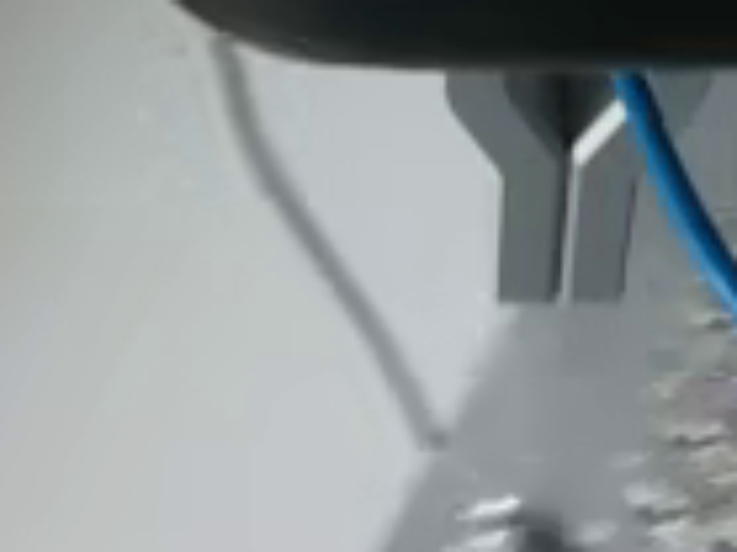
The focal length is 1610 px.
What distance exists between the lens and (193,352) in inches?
52.75

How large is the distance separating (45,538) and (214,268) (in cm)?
26.0

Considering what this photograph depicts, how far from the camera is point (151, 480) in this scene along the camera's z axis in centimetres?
129.4

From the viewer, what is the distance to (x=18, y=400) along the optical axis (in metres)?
1.400

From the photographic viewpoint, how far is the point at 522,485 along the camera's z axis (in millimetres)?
391

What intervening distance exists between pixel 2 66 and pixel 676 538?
54.27 inches

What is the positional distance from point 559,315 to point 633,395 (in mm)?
32

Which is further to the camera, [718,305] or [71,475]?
[71,475]

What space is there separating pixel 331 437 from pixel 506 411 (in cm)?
84.5

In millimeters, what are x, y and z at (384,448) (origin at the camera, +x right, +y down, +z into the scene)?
(12, 129, 1214)

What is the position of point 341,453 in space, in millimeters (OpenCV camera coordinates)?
(-20, 135, 1229)

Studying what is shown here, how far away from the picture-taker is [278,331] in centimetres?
131.6

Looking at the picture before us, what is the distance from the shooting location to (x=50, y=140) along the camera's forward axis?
155.4 cm

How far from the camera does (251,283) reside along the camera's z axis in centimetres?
135.3

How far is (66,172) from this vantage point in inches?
59.87

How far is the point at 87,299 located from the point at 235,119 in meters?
0.209

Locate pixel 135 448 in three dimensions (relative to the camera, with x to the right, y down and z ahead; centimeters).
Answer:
(-18.8, 13.9, 131.8)

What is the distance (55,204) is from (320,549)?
1.586 feet

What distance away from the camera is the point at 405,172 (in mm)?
1350
